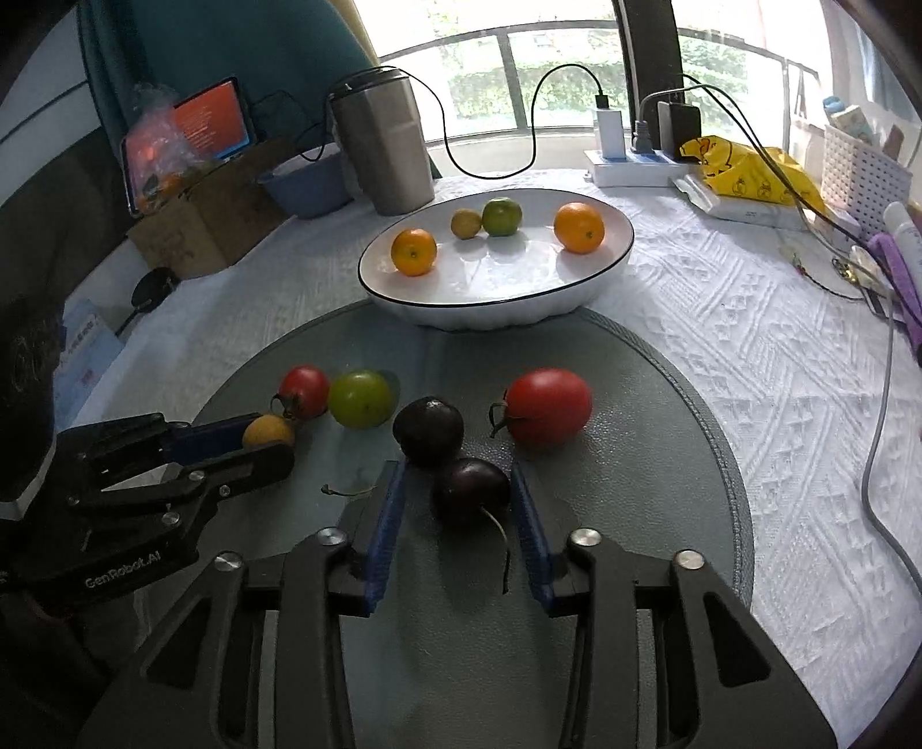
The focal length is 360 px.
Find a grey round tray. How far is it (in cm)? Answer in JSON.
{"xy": [453, 661], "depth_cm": 8.9}
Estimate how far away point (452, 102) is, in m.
1.507
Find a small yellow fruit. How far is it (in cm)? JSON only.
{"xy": [270, 427], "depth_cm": 15.3}
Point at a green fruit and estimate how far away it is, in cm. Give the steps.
Location: (360, 401)
Edge pixels: (351, 372), (370, 427)
Size in pixels = sqrt((370 - 351)**2 + (427 - 372)**2) = 58 px
Actual size ~ 2.6 cm
Distance from the camera = focal length * actual size / size in pixels = 360 * 2.6 / 58 = 16.1 cm
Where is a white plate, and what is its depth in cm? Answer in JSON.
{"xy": [484, 282], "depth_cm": 21.7}
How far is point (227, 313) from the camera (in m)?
0.303
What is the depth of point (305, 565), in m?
0.065
